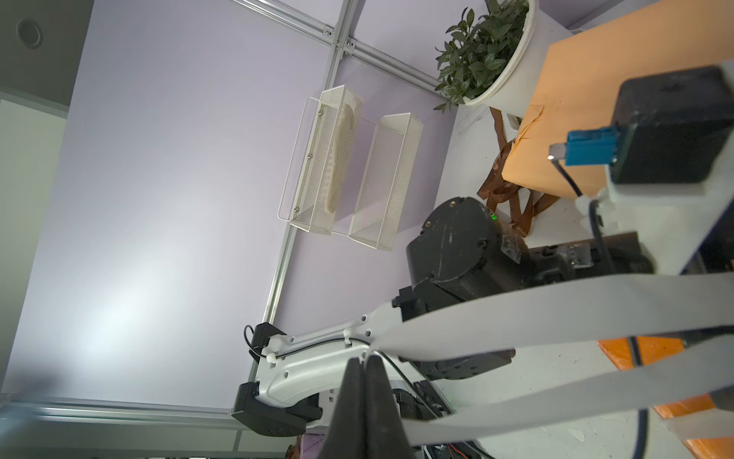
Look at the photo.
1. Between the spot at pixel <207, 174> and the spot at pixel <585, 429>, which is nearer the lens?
The spot at pixel <585, 429>, by the look of it.
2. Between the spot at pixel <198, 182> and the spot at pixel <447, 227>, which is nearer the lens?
The spot at pixel <447, 227>, by the look of it.
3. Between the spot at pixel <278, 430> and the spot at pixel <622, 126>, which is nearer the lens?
The spot at pixel <622, 126>, by the look of it.
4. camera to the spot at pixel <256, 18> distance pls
Its depth is about 66.5 cm.
